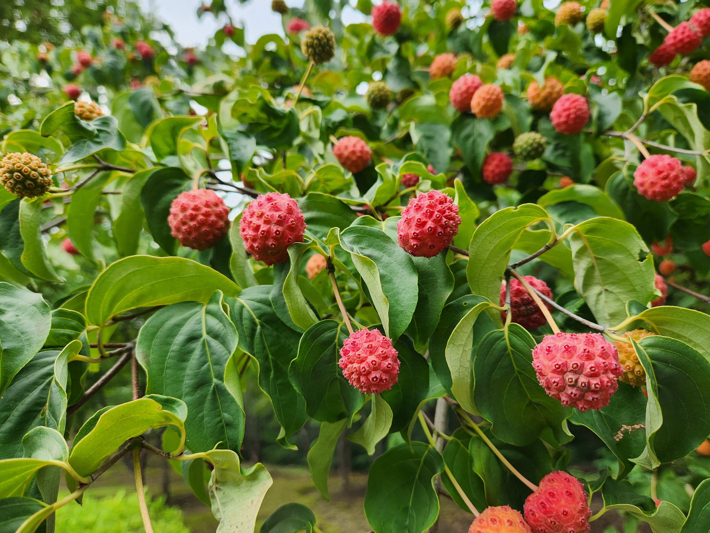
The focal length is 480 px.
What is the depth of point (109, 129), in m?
0.202
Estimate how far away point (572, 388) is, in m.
0.125
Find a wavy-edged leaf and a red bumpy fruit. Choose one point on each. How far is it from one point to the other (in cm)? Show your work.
Wavy-edged leaf: pixel (151, 285), depth ≈ 16.1 cm
Red bumpy fruit: pixel (577, 369), depth ≈ 12.5 cm
Gap across the image ≈ 12.7 cm
Depth gap = 16.1 − 12.5 = 3.6 cm
Distance = √(gap across the image² + depth gap²) = √(12.7² + 3.6²) = 13.2 cm
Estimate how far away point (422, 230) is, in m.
0.142
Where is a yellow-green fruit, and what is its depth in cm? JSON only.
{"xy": [632, 359], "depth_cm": 15.0}
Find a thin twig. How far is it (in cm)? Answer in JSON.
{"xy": [100, 383], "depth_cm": 16.5}
